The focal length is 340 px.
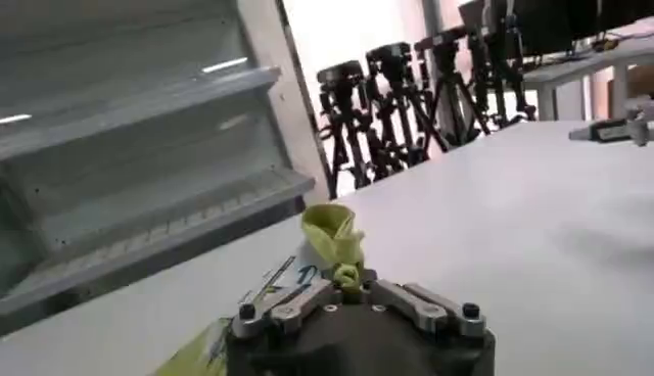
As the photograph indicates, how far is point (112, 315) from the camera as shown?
1.546 ft

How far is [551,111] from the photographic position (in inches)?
61.33

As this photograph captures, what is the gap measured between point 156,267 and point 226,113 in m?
0.65

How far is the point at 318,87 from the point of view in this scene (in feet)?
4.94

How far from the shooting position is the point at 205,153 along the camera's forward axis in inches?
51.83

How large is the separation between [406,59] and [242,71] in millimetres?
680

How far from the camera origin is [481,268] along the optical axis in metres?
0.34

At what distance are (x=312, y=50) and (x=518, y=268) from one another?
1489mm

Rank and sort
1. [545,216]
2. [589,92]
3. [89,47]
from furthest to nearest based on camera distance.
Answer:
[589,92] > [89,47] > [545,216]

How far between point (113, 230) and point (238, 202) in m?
0.48

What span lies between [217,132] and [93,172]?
44.9 centimetres

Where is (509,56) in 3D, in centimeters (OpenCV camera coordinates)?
(79.2, -59.2, 146.2)

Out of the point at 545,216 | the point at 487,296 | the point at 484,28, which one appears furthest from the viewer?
the point at 484,28

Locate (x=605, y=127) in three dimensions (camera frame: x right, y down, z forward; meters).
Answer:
(0.264, -0.062, 0.318)

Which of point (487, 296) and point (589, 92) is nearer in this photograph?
point (487, 296)

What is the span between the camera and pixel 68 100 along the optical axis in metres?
1.15

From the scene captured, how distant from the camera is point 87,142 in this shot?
1166 mm

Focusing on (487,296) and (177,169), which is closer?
(487,296)

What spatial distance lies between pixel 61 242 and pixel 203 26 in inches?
36.95

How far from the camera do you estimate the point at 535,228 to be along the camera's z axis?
1.249ft

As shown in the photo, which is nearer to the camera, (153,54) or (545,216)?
(545,216)

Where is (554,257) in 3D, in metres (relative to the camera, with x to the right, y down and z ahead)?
(0.219, 0.064, 0.324)

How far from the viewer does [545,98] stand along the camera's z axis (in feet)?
5.05
